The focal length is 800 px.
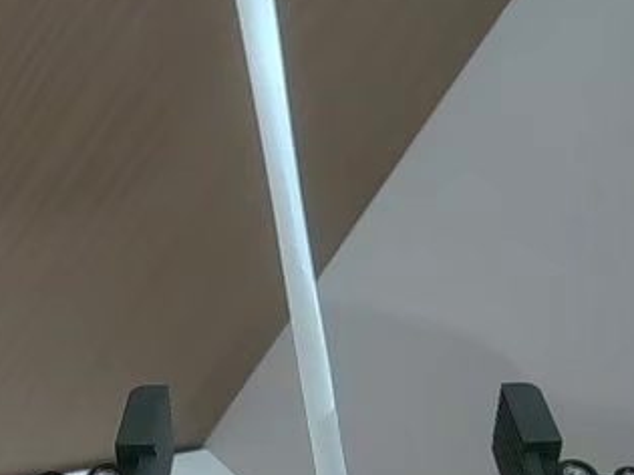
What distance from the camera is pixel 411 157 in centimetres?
77.4

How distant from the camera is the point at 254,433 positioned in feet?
2.635

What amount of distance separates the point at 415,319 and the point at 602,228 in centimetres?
18.5

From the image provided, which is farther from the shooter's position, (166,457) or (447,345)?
(447,345)

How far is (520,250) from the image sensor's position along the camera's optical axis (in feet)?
2.327

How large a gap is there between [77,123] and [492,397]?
1.483 feet

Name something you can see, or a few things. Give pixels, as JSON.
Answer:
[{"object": "straw", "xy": [278, 164]}]

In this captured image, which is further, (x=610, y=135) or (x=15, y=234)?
(x=610, y=135)

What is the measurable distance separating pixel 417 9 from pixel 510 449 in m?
0.504

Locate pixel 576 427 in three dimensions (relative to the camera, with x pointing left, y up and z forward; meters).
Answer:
(-0.217, -0.159, 0.660)

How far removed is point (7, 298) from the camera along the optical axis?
17.23 inches

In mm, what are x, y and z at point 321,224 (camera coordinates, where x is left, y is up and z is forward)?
(-4, 12, 725)

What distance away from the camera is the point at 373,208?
30.85 inches

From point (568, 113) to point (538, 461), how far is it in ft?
1.955

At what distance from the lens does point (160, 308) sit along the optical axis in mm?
584

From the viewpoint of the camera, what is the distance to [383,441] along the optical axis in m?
0.736

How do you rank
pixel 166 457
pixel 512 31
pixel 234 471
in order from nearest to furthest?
pixel 166 457, pixel 512 31, pixel 234 471

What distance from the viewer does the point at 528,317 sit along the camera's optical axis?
695mm
